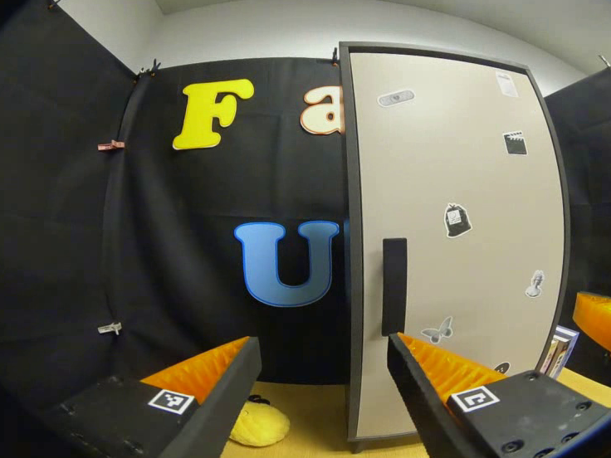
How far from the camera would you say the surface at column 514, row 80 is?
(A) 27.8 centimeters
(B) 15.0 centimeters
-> A
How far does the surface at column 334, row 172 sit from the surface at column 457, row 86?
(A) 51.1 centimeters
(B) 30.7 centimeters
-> A
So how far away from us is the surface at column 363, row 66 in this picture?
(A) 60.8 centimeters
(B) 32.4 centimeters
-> B
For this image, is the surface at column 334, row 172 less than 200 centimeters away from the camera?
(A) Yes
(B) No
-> A
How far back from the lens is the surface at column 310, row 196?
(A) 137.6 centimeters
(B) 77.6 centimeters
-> B
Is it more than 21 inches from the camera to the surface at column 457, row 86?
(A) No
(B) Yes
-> A
